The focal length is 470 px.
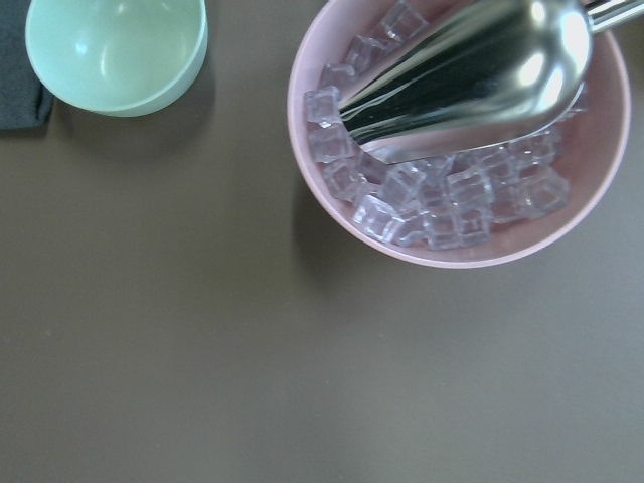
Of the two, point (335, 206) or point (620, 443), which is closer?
point (335, 206)

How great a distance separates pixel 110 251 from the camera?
1.237ft

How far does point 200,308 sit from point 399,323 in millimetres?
157

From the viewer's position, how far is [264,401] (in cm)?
35.8

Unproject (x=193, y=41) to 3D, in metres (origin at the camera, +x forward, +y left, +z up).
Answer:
(0.385, 0.107, 0.164)

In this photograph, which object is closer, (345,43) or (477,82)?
(477,82)

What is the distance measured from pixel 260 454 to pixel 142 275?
0.549 ft

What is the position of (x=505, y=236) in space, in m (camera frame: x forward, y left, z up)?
(0.310, -0.122, 0.002)

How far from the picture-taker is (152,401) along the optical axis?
1.188 feet

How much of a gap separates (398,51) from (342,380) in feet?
0.780

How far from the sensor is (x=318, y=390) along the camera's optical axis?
0.357 metres

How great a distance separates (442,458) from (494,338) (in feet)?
0.319

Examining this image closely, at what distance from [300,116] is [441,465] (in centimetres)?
27.1

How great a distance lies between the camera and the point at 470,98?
0.270 meters

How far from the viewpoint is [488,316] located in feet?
1.165

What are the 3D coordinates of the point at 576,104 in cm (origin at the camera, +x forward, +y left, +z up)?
(30.1, -16.4, 8.8)

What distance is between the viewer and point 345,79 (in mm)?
314

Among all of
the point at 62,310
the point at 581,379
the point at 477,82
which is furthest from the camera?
the point at 62,310

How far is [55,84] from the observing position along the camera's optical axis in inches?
13.45

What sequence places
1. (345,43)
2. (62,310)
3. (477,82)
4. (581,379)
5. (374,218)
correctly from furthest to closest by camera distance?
(62,310), (581,379), (345,43), (374,218), (477,82)

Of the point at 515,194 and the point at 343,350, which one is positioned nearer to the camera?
the point at 515,194

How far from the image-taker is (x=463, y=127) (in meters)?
0.281

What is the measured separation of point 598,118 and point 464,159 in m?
0.083
